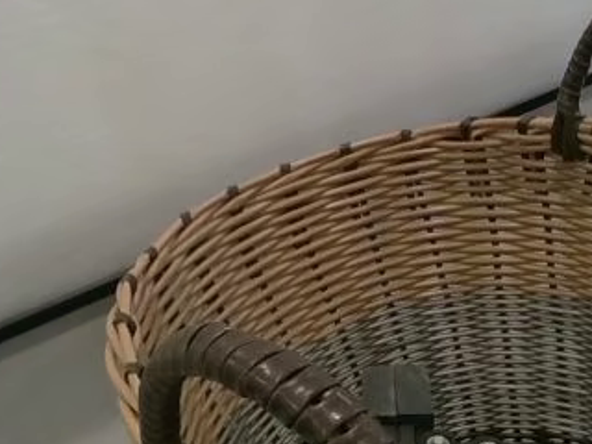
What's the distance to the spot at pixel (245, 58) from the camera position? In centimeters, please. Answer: 53.9 centimeters
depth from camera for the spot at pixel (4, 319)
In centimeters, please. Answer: 48.9 centimeters
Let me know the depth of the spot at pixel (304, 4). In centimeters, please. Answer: 55.5 centimeters
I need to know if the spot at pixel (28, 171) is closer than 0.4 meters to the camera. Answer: no
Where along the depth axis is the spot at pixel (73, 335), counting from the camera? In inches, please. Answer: 21.3 inches
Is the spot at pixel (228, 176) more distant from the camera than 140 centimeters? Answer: no
